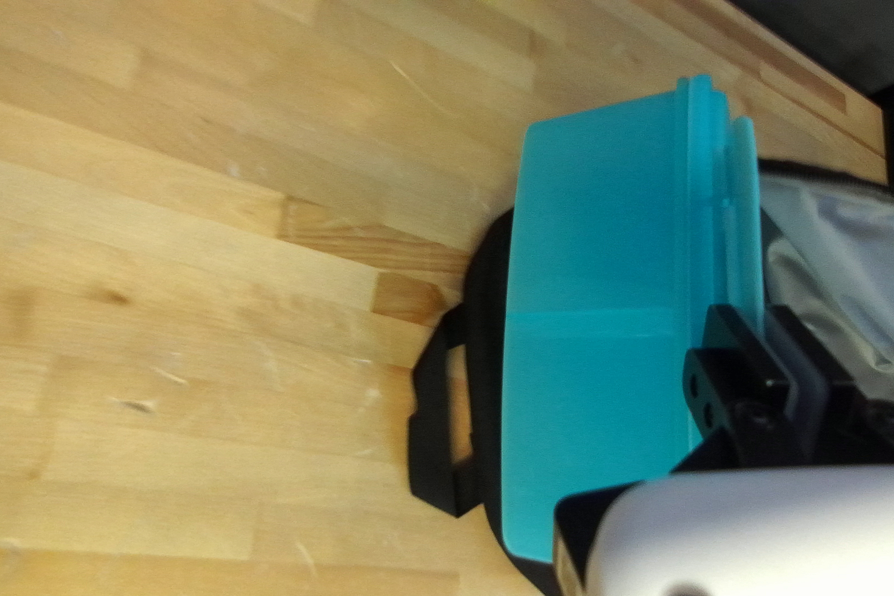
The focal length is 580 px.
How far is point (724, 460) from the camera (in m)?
0.109
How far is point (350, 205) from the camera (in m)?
0.354
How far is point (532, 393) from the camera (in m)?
0.181
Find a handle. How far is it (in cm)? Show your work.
Location: (440, 479)
Opposite edges: (431, 335), (446, 512)
Size in pixels = √((446 − 431)² + (512 − 335)²) = 178 px
Real size ≈ 10.7 cm
Depth = focal length × real size / size in pixels = 580 × 10.7 / 178 = 34.9 cm
